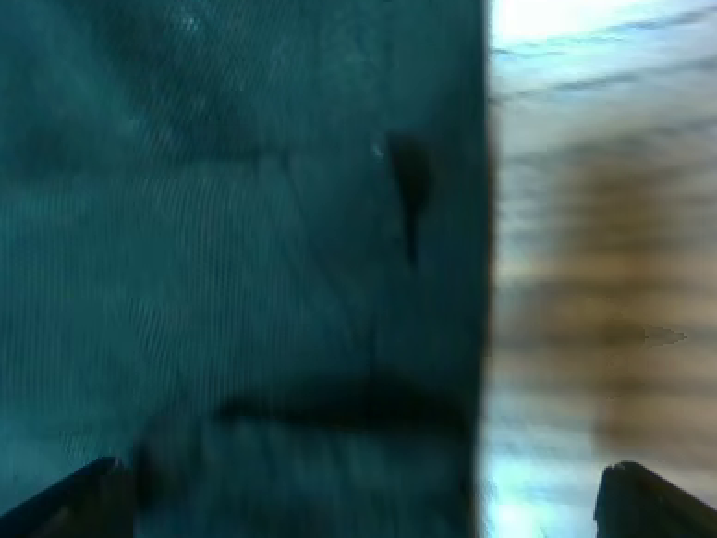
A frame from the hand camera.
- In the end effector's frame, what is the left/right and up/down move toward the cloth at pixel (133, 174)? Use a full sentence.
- You point straight at the cloth at pixel (133, 174) after moving 4.4 cm to the left and 4.1 cm up.
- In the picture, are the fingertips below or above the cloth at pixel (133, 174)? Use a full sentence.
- The fingertips appear below the cloth at pixel (133, 174) in the picture.
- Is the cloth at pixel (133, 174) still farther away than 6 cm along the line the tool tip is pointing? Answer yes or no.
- No
